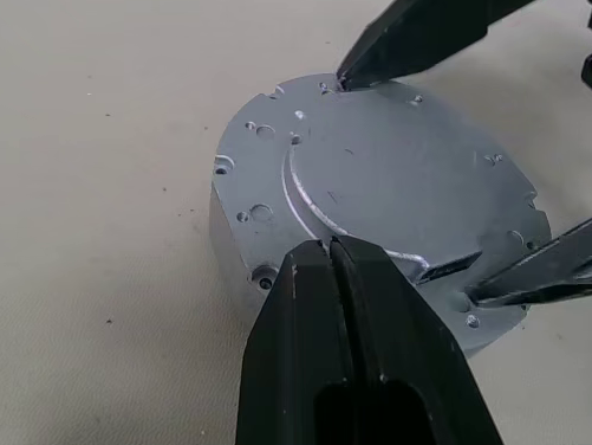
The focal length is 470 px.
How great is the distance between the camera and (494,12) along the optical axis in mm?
139

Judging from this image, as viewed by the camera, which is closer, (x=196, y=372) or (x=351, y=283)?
(x=351, y=283)

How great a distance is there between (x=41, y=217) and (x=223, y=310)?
58 millimetres

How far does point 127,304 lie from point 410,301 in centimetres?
7.8

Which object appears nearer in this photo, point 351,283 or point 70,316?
point 351,283

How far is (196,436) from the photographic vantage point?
0.361ft

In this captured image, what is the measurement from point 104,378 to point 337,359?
0.237 feet

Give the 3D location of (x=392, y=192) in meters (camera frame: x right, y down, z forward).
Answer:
(0.024, -0.008, 0.119)

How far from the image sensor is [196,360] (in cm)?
11.9

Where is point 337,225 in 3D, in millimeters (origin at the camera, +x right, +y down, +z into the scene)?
(10, 1, 110)

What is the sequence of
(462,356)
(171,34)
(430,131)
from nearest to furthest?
(462,356)
(430,131)
(171,34)

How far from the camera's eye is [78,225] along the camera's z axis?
129 millimetres

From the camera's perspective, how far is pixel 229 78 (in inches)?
6.91

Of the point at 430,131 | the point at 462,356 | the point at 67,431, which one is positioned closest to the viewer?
the point at 462,356

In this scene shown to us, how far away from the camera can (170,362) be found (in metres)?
0.12

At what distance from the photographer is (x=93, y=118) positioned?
15.1cm

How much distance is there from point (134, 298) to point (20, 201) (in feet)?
0.15

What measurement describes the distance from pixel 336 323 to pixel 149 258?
0.251 feet

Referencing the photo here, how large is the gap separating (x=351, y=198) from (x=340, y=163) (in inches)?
0.44

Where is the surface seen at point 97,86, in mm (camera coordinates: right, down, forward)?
(-70, -48, 159)

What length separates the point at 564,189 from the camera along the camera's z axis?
0.19m

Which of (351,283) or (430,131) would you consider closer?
(351,283)

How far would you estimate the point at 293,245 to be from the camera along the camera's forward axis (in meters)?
0.11
